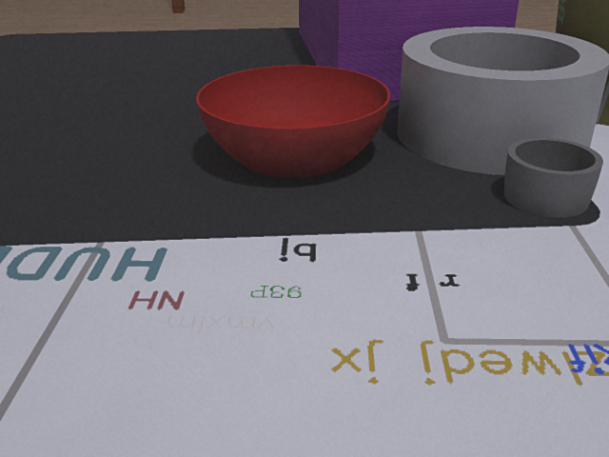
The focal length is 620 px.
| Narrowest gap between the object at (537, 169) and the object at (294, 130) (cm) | 6.0 |
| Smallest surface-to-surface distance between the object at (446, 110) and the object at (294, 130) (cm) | 1.1 |
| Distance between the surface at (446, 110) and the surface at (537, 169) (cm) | 6.0 |
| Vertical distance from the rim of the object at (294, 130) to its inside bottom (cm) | 2.8 |
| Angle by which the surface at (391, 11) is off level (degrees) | 90 |
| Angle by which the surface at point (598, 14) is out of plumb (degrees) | 3 |
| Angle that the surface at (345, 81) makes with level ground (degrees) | 78 |
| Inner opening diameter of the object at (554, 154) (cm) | 3.4 |
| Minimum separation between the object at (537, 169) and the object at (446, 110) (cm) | 0.4 |
